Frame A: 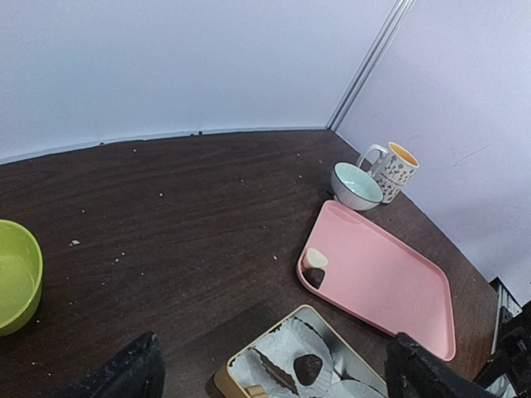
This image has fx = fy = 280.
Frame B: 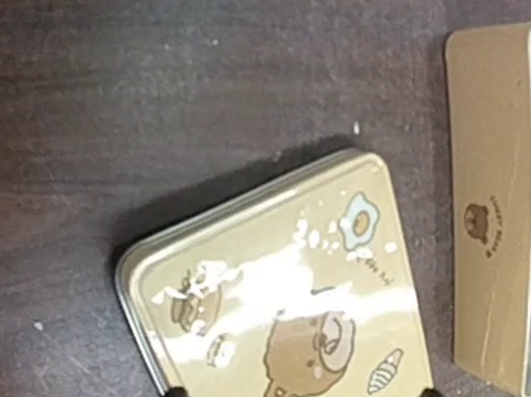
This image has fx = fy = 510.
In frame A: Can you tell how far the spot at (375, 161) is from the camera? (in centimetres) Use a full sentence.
The camera sees the spot at (375, 161) at a depth of 59.7 cm.
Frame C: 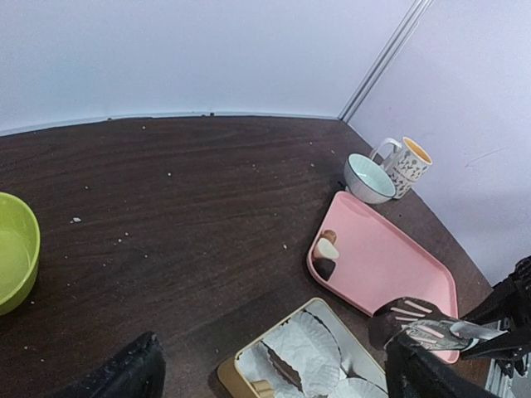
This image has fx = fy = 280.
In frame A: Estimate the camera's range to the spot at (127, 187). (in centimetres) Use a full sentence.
The spot at (127, 187) lies at roughly 34.9 cm from the camera.
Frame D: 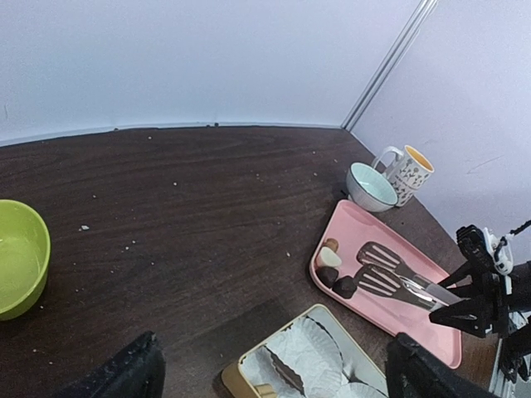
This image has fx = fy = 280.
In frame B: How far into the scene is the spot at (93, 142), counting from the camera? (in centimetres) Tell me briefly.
The spot at (93, 142) sits 16.7 cm from the camera.
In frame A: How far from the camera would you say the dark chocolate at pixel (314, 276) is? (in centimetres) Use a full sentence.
In camera coordinates, the dark chocolate at pixel (314, 276) has a depth of 34.7 cm.
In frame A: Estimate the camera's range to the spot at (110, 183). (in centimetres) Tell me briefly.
The spot at (110, 183) is at a depth of 34.0 cm.
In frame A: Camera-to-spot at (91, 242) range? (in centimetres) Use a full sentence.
In camera coordinates, the spot at (91, 242) has a depth of 26.9 cm.
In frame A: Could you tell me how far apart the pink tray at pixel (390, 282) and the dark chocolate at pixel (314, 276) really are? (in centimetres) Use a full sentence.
The distance of the pink tray at pixel (390, 282) from the dark chocolate at pixel (314, 276) is about 16.4 cm.
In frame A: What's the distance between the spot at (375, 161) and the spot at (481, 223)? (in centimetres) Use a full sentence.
The real-world distance between the spot at (375, 161) and the spot at (481, 223) is approximately 37.3 cm.
